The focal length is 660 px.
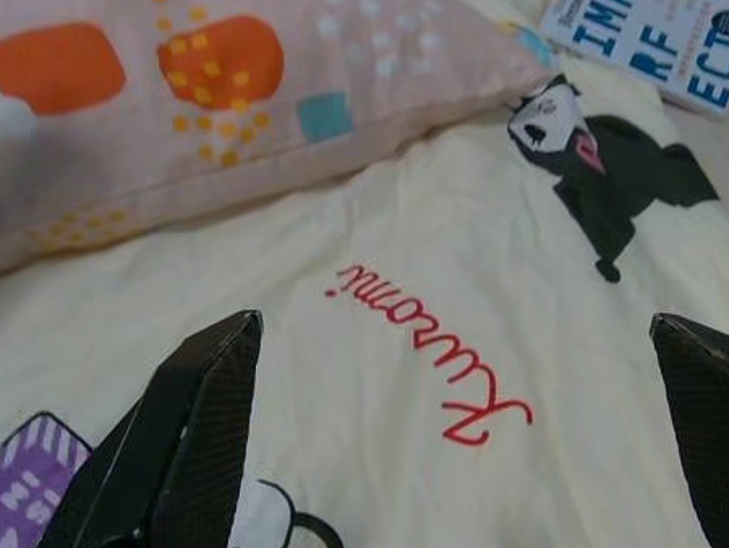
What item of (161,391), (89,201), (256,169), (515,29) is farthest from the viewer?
(515,29)

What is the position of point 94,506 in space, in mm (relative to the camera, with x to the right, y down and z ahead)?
(-28, 24, 72)

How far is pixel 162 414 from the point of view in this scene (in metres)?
0.082

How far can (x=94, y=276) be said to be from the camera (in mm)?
388

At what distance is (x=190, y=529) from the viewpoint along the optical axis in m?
0.080

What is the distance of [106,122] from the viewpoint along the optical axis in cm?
36.9

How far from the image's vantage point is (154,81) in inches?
15.03

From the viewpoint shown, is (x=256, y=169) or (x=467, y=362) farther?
(x=256, y=169)

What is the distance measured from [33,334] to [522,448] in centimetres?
26.2

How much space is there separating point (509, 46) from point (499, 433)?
0.297 metres

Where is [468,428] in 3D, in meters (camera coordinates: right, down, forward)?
(0.055, 0.081, 0.351)

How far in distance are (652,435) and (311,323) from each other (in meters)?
0.197

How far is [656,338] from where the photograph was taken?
0.113m

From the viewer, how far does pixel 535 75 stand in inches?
19.44

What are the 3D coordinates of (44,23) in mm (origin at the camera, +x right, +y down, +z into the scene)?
(-172, -135, 366)

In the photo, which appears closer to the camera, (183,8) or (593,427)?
(593,427)

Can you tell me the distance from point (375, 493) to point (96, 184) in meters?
0.221

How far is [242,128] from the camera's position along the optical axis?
15.89 inches

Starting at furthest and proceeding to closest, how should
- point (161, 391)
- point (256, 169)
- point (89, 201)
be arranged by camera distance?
point (256, 169) > point (89, 201) > point (161, 391)

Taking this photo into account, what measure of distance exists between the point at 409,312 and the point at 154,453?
32.1 centimetres

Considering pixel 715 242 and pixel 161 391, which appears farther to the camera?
pixel 715 242

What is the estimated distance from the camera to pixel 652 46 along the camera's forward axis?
67.3 centimetres

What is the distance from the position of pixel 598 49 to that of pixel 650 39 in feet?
0.208
